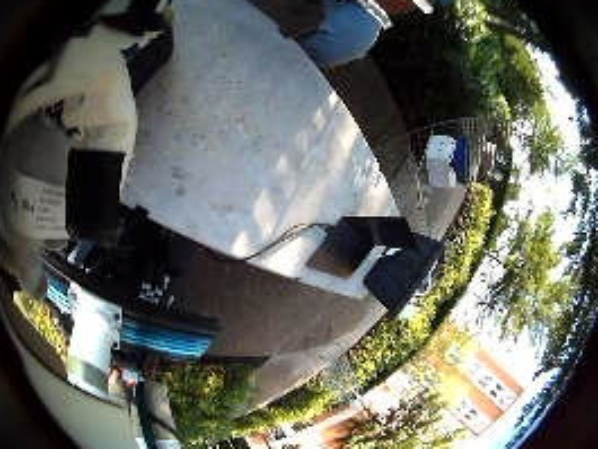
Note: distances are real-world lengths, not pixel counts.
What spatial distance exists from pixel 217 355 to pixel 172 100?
2.16 m

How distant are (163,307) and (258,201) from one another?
0.36 m

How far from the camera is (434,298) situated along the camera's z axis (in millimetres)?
3452

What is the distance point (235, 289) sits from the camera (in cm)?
119.5

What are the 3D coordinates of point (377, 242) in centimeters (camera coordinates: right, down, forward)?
(39.1, 9.1, 79.7)

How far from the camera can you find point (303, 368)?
9.309ft

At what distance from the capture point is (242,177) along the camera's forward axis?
413 millimetres

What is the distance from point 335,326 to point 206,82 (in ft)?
9.63

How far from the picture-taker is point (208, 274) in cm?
103.4

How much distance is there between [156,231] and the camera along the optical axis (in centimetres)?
42.5

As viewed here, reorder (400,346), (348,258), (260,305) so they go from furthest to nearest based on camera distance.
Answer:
(400,346)
(260,305)
(348,258)

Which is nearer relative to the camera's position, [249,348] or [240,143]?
[240,143]

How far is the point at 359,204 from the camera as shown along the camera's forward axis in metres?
0.68

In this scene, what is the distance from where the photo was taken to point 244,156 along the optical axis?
393mm

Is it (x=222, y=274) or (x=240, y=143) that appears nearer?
(x=240, y=143)

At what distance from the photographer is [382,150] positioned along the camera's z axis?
1.27 m

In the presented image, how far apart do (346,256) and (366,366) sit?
182.69 inches

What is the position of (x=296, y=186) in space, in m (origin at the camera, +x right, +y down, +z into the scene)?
(-0.007, -0.114, 0.500)

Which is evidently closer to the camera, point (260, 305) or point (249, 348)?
point (260, 305)

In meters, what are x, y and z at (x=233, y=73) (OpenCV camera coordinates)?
(-0.148, -0.345, 0.286)

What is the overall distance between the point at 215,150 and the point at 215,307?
1.25 metres

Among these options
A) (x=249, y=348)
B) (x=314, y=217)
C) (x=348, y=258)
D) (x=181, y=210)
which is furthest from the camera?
(x=249, y=348)

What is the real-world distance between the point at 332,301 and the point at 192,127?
6.936ft
